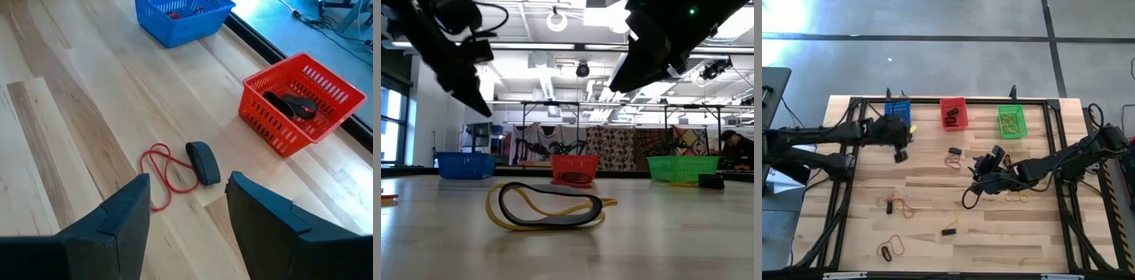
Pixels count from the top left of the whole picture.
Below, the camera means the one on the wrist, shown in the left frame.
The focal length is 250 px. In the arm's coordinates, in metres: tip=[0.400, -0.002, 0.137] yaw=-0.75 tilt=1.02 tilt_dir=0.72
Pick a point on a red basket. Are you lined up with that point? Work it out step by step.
Red basket: at (301, 101)
Spot straight below the gripper: (154, 259)
Offset right in the picture ≈ 0.205 m
Offset up in the picture ≈ 0.214 m
Picture right, in the arm's axes = (cos(yaw), sin(yaw)) = (cos(-0.75), sin(-0.75)) = (0.732, -0.682)
Picture up, in the arm's axes = (-sin(yaw), cos(yaw)) = (0.682, 0.732)
Move = offset right * picture right + offset up * picture up = 0.205 * (0.732, -0.682) + 0.214 * (0.682, 0.732) = (0.296, 0.017) m
Target = tip + move = (0.400, -0.002) + (0.296, 0.017) = (0.696, 0.015) m
Length of the move = sqrt(0.296^2 + 0.017^2) = 0.296 m
Lined up (within 0.02 m)? 0.296 >= 0.02, so no
